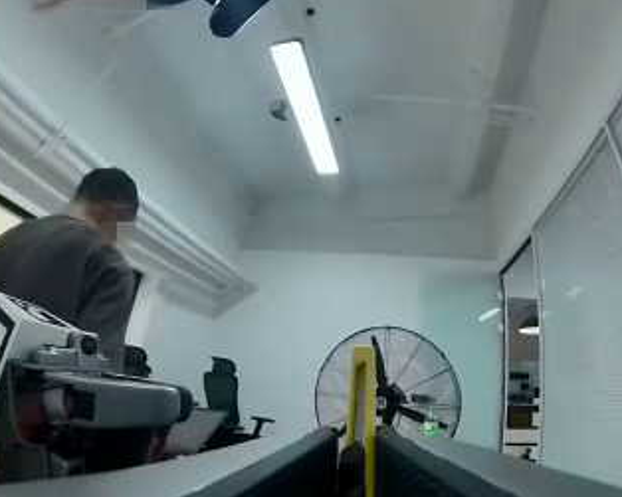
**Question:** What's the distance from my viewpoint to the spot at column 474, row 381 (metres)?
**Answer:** I'd say 2.438 metres.

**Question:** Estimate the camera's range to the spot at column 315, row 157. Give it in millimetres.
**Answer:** Roughly 2545 millimetres.

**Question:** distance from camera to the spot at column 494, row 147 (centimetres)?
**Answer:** It's roughly 282.8 centimetres from the lens.

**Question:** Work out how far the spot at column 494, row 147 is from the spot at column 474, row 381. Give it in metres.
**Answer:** They're about 2.487 metres apart.

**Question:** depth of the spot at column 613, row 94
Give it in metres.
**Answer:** Its depth is about 0.959 metres.

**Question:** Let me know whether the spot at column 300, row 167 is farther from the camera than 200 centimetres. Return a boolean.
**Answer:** true

